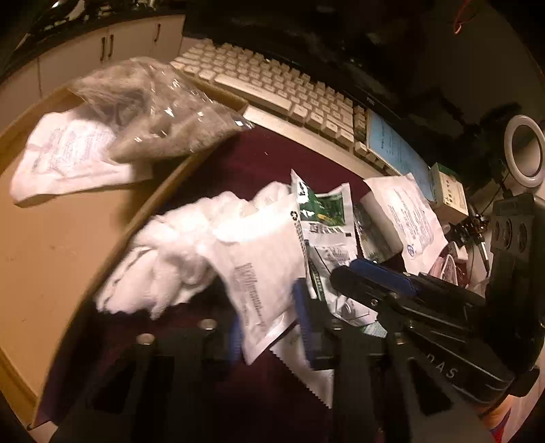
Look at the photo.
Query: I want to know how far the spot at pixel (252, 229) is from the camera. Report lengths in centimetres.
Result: 11.1
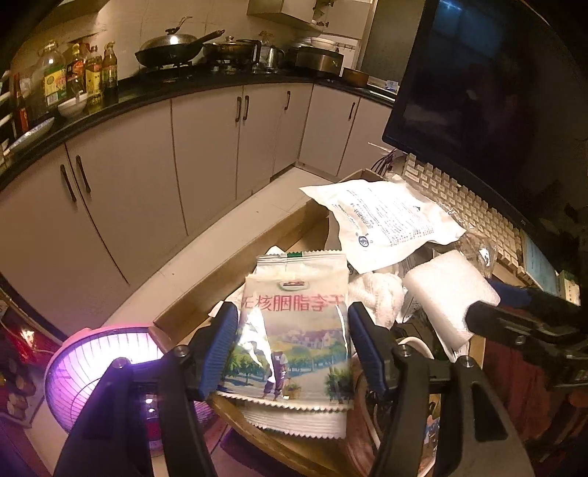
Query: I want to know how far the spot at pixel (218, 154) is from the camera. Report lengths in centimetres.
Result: 94.2
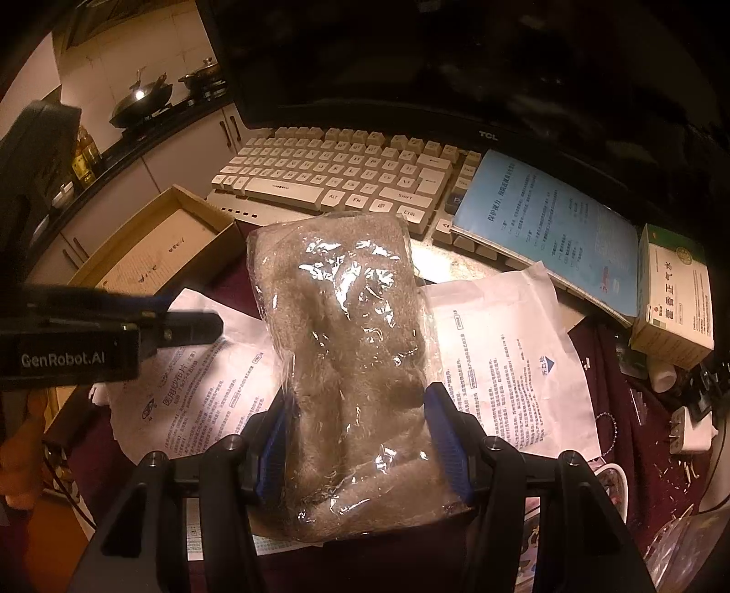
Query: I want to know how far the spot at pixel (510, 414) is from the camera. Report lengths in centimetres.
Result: 10.8
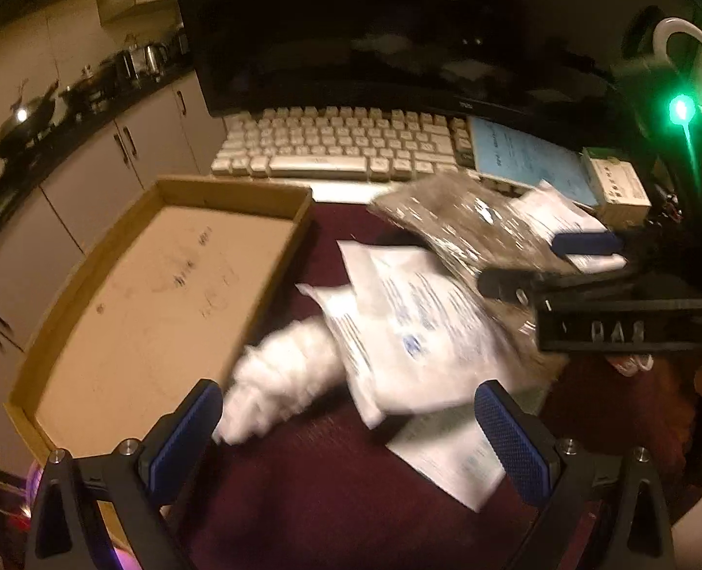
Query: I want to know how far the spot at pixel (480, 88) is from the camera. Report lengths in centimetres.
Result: 28.7
